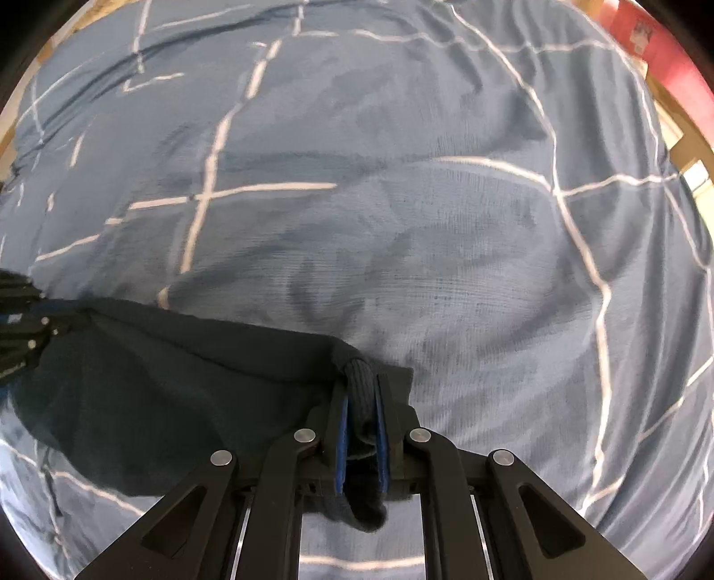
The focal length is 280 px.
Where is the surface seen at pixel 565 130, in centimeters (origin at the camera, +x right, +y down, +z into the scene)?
(23.5, -20.2, 19.8)

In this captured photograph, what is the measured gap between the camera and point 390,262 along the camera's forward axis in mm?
170

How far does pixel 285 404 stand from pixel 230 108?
267 millimetres

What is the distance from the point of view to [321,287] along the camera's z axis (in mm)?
171

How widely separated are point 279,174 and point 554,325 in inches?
9.05

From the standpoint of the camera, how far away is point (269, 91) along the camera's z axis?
19.9 centimetres

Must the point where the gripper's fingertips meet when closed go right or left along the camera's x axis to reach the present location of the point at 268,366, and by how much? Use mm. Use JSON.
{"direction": "left", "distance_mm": 46}

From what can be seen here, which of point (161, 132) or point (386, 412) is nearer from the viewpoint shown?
point (386, 412)

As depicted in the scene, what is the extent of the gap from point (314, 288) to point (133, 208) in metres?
0.193

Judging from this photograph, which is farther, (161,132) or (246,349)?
(161,132)

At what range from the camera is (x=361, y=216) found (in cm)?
17.4

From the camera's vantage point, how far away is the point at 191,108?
19.1 cm

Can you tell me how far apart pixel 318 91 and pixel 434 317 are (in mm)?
233

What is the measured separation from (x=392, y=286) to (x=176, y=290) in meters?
0.154

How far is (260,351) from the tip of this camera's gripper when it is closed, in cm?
5.3

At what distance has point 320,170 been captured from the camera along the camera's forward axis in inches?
7.53

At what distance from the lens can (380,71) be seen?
210 mm

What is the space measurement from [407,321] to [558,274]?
12.3 cm

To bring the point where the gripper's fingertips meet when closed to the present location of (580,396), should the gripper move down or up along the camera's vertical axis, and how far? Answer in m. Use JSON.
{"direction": "down", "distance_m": 0.025}

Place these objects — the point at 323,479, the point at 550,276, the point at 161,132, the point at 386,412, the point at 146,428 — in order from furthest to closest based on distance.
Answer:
the point at 161,132 > the point at 550,276 > the point at 146,428 > the point at 386,412 > the point at 323,479

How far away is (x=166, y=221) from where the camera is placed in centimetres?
18.3

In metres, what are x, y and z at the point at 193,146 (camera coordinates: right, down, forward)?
(-0.152, -0.146, 0.184)

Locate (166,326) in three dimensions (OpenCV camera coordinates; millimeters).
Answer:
(-120, 12, 139)

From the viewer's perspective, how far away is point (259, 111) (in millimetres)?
195

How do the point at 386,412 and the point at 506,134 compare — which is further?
the point at 506,134

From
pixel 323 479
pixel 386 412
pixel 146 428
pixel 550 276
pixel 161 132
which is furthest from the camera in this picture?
pixel 161 132

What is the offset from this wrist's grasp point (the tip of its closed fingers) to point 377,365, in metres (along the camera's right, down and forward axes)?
(0.009, -0.003, 0.023)
